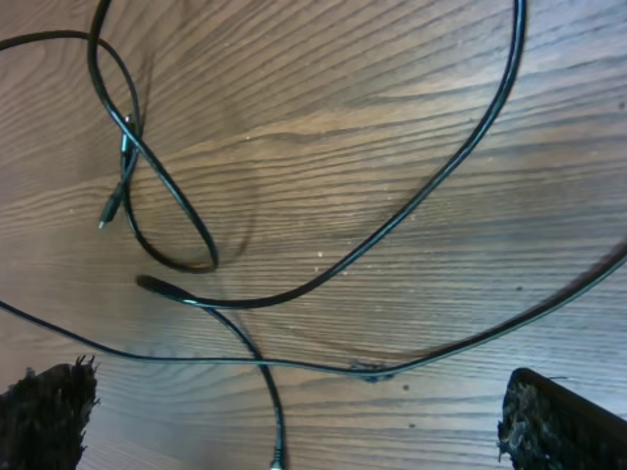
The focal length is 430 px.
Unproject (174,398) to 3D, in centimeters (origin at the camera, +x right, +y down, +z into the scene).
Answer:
(-13.1, 15.4, 39.4)

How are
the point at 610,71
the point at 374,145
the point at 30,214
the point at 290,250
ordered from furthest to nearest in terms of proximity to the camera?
the point at 30,214 > the point at 290,250 > the point at 374,145 > the point at 610,71

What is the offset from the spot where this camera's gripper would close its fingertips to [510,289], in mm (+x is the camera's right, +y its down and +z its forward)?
(102, -7, 121)

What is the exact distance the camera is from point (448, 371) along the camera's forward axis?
244 millimetres

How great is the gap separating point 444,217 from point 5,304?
1.880ft

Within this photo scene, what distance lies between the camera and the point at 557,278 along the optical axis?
0.20m

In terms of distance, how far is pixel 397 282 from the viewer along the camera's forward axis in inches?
9.67

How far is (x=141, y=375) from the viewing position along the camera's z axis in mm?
413

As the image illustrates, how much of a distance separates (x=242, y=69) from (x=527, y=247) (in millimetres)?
192

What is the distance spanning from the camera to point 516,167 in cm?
20.0

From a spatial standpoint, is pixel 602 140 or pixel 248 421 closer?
pixel 602 140

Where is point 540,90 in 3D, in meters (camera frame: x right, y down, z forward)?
(0.099, -0.063, 0.188)

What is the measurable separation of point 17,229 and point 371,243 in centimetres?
43.2

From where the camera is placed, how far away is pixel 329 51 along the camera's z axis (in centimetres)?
23.1

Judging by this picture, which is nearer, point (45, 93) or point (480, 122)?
point (480, 122)

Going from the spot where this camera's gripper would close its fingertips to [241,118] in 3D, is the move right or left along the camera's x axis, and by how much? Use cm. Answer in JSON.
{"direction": "left", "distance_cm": 4.4}

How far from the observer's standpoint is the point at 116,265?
0.39 metres

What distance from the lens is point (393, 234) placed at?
0.24m

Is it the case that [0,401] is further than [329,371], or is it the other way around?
[329,371]

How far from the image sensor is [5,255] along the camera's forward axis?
1.638 feet

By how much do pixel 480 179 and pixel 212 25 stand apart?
0.19 m

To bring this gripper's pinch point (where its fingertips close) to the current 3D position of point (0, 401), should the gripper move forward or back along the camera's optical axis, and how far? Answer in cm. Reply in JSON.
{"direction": "back", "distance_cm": 2.5}

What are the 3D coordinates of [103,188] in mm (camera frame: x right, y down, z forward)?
(-184, -41, 365)

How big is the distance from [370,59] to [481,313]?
14.6cm

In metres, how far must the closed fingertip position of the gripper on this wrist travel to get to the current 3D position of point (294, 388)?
0.23

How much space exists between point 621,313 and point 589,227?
0.138 ft

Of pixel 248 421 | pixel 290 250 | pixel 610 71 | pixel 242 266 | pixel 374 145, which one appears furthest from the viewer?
pixel 248 421
